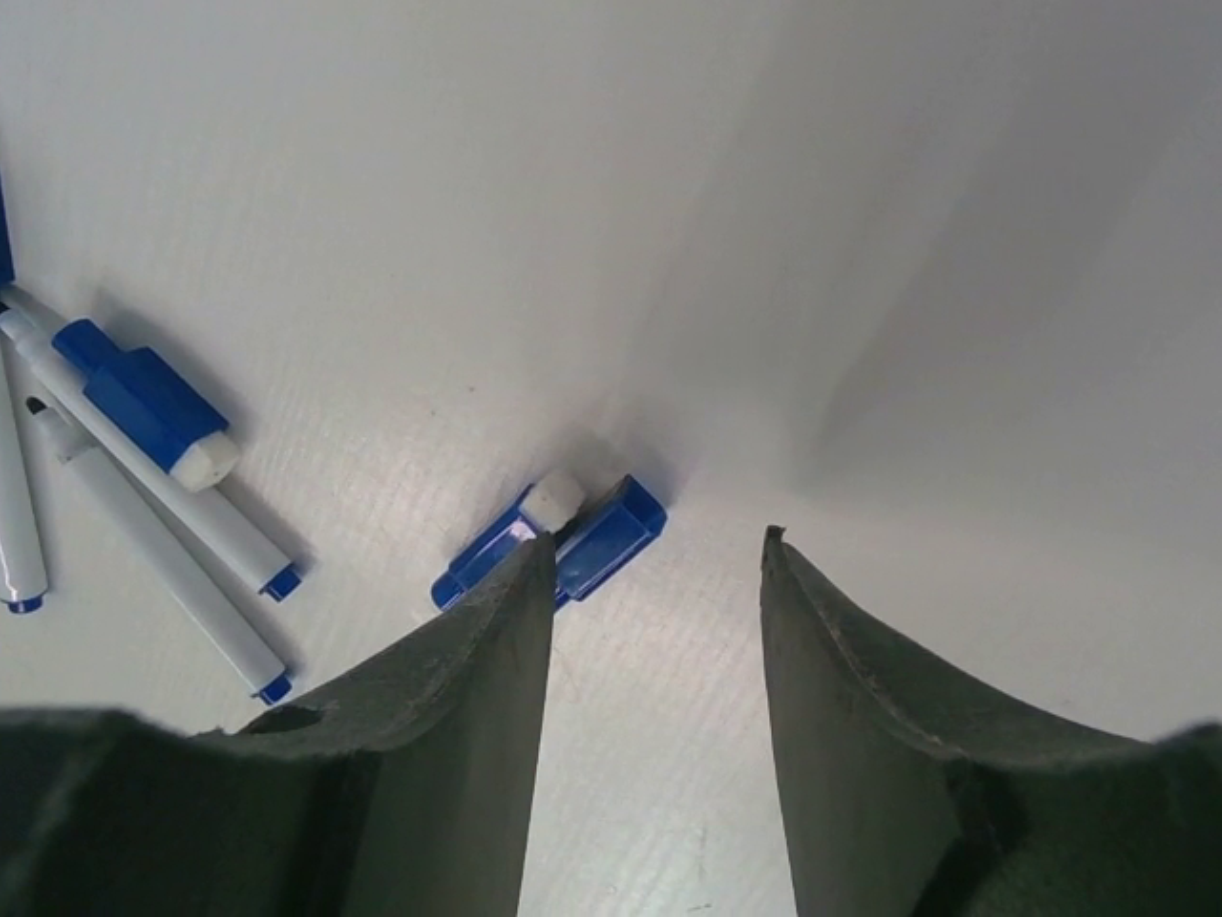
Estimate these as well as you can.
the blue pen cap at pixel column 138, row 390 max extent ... 3.4 centimetres
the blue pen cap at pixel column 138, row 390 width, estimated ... 1.5 centimetres
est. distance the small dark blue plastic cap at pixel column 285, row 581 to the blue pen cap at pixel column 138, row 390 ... 5.0 centimetres
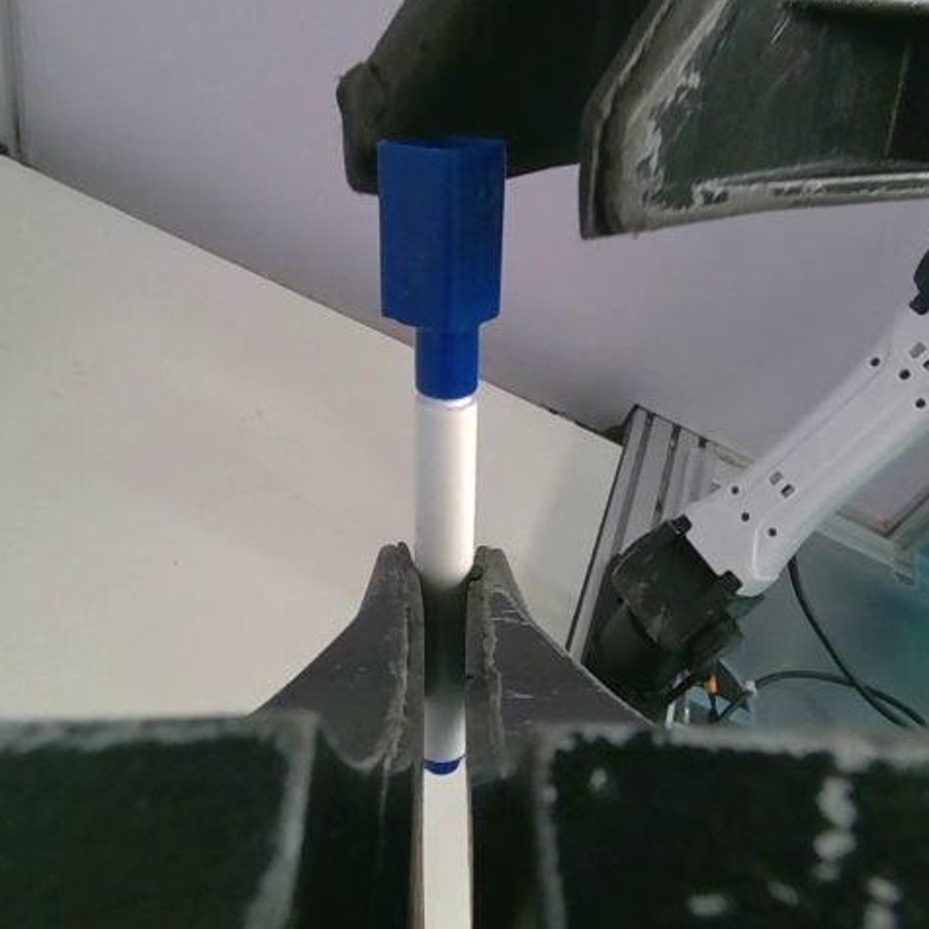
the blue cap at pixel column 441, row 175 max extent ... 3.4 centimetres
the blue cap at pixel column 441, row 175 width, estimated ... 1.5 centimetres
